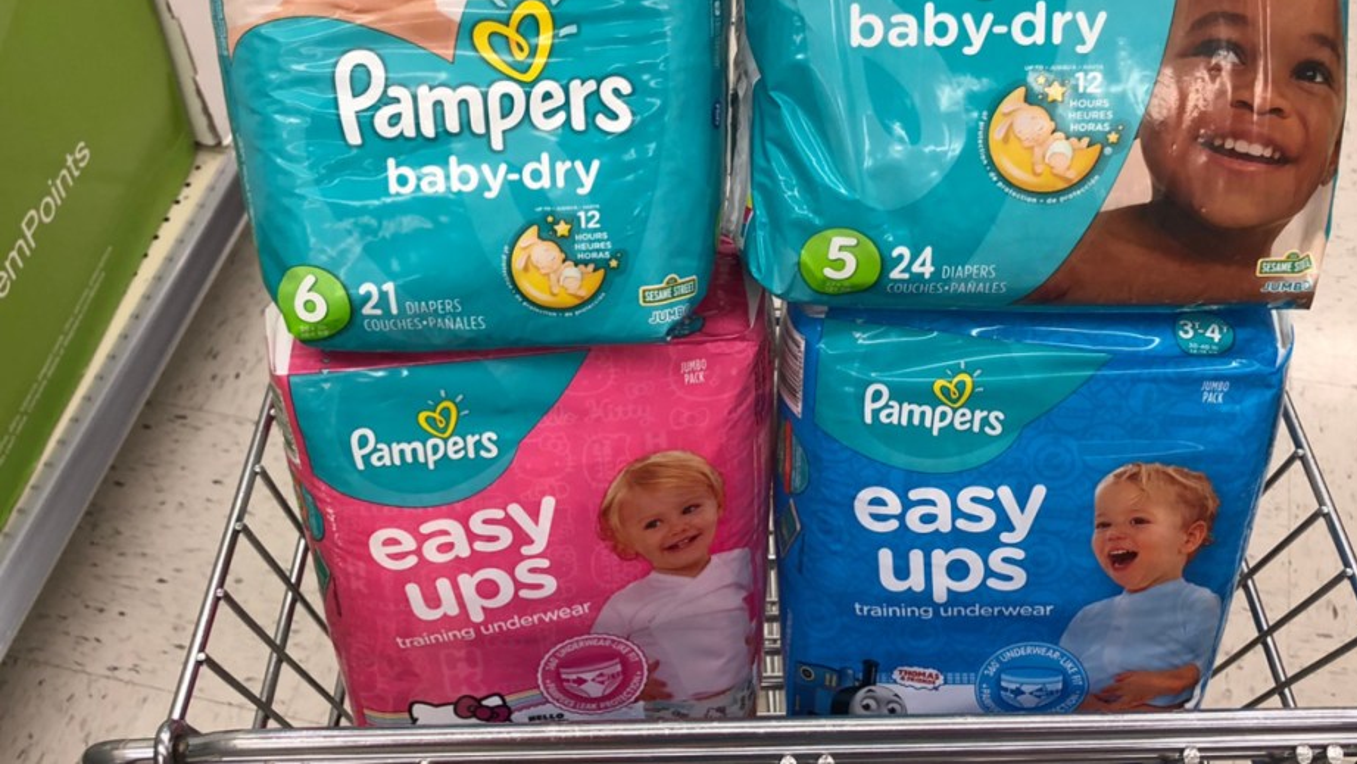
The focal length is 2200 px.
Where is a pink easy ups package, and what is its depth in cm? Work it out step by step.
Position in the image: (543, 520)
Endpoints: (308, 533), (764, 511)
Apparent size = √((764 - 308)² + (533 - 511)²) = 457 px
Real size ≈ 20.5 cm
Depth = focal length × real size / apparent size = 2200 × 20.5 / 457 = 98.7 cm
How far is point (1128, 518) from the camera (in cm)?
98.0
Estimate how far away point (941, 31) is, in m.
0.914
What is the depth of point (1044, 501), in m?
0.975
